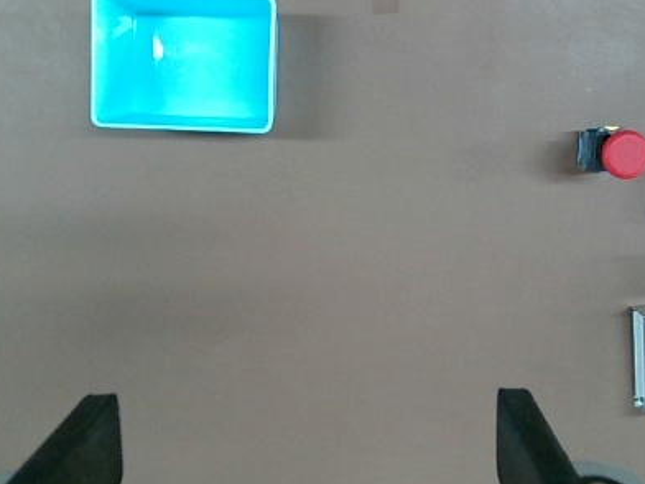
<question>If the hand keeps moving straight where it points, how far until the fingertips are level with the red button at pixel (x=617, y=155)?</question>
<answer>Around 0.339 m forward.</answer>
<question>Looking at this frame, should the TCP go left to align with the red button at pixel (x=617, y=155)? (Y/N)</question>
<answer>N</answer>
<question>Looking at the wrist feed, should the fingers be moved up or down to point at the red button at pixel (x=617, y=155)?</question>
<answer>Shift up.</answer>
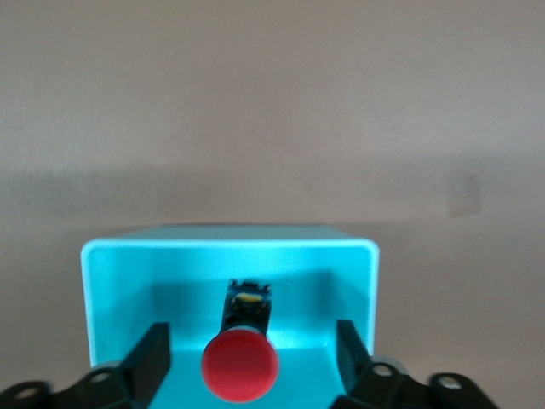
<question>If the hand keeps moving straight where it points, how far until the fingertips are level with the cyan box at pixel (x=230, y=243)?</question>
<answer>Around 0.008 m forward.</answer>
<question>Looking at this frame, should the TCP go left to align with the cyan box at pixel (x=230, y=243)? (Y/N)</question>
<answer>Y</answer>
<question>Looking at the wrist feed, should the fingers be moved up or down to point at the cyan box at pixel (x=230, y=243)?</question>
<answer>Shift up.</answer>
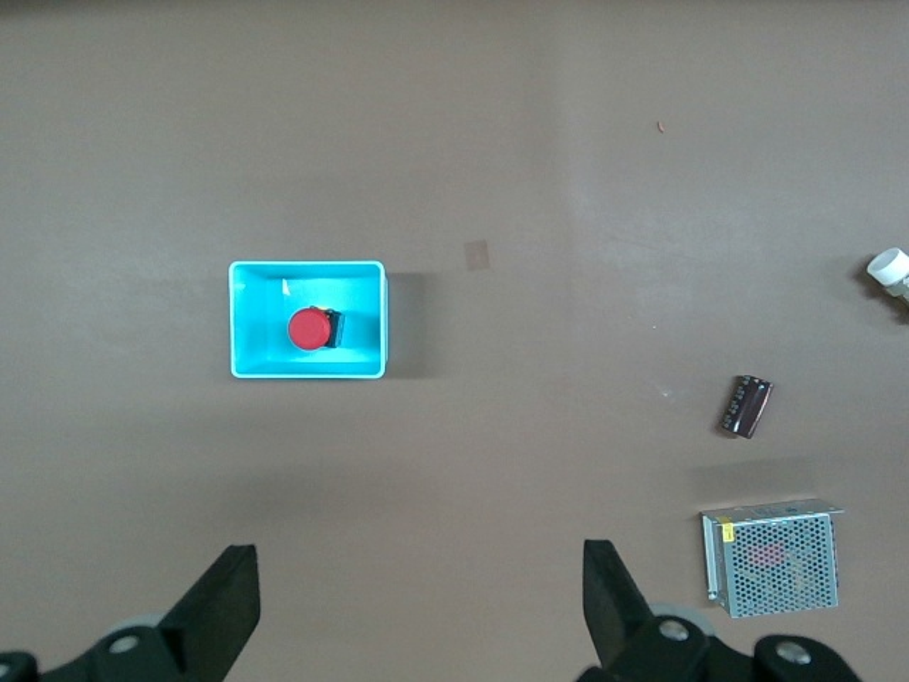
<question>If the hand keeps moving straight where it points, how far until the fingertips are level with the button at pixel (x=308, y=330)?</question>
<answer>Around 0.343 m forward.</answer>
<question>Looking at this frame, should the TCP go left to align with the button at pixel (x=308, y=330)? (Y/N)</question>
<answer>Y</answer>
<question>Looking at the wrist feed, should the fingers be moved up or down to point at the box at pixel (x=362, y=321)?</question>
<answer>Shift up.</answer>
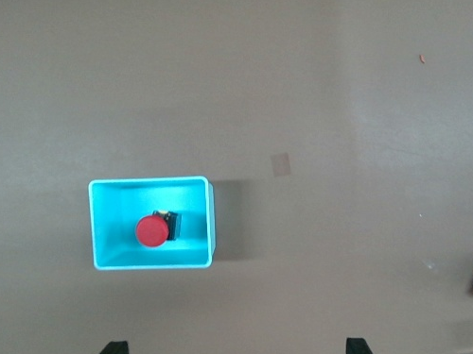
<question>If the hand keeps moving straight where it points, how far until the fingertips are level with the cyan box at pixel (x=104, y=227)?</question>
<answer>Around 0.299 m forward.</answer>
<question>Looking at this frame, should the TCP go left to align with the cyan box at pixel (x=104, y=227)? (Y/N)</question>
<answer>Y</answer>
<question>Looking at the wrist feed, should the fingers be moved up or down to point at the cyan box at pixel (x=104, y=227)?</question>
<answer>Shift up.</answer>
